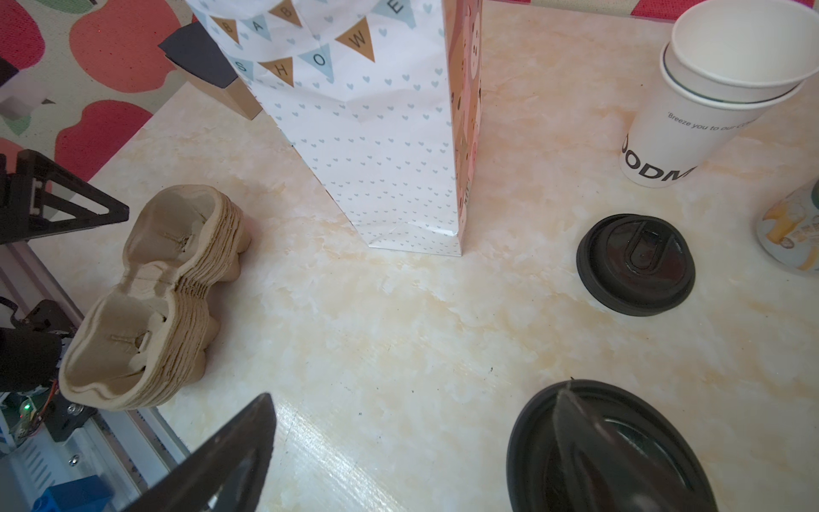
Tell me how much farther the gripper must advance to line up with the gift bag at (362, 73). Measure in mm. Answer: 92 mm
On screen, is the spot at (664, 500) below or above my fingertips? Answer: Below
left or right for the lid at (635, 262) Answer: Right
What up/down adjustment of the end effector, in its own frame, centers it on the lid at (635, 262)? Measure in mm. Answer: Down 39 mm
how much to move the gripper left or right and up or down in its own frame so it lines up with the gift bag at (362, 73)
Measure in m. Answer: Left 0.022 m, up 0.094 m
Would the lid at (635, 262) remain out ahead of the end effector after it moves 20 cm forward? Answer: No
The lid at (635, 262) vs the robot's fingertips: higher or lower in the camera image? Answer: Higher
